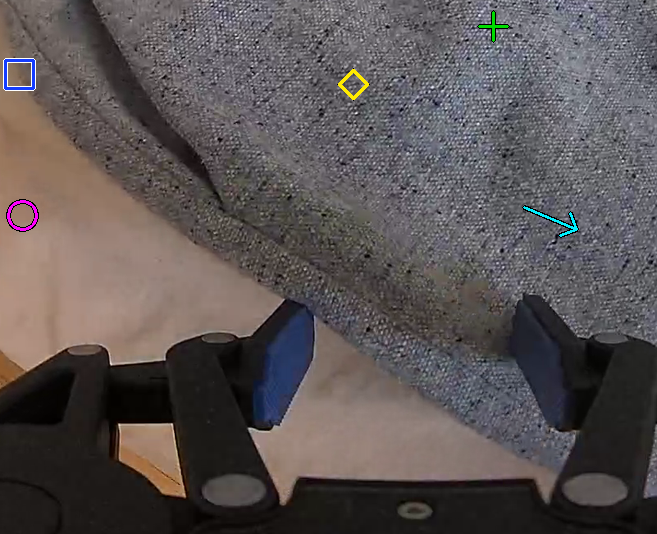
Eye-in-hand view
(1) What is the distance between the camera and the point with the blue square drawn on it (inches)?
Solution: about 9.2 inches
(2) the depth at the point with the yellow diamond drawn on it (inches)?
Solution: about 6.9 inches
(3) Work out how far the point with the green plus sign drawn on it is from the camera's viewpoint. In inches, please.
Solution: about 6.9 inches
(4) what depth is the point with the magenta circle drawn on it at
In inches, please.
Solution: about 9.5 inches
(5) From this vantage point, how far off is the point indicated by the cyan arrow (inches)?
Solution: about 6.7 inches
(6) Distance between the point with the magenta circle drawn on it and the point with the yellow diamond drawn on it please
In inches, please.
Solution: about 6.3 inches
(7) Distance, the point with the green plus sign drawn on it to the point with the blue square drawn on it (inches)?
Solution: about 7.8 inches
